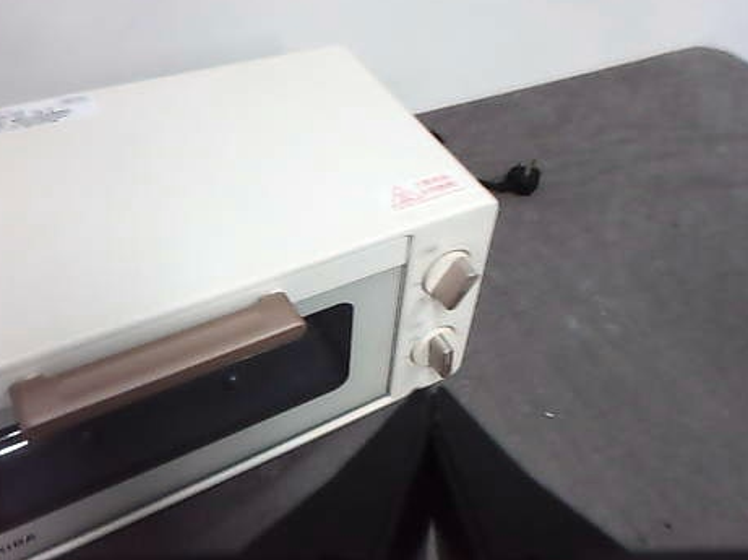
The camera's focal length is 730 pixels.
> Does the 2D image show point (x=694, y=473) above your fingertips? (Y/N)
N.
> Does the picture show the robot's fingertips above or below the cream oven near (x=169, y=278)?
The robot's fingertips appear below the cream oven near (x=169, y=278) in the picture.
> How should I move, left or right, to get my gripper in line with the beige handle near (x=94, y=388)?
For the beige handle near (x=94, y=388), it's left.
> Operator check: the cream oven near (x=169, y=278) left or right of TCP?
I'm going with left.
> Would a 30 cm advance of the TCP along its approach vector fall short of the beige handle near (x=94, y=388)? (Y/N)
N
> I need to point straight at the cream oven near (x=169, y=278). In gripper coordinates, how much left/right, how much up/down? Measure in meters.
To center the cream oven near (x=169, y=278) on the tool axis, the gripper moves 0.131 m to the left and 0.065 m down.
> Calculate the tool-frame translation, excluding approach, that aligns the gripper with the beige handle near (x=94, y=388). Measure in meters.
The gripper should go 0.152 m to the left and 0.099 m down.
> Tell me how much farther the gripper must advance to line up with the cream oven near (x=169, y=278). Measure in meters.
That'd be 0.231 m.
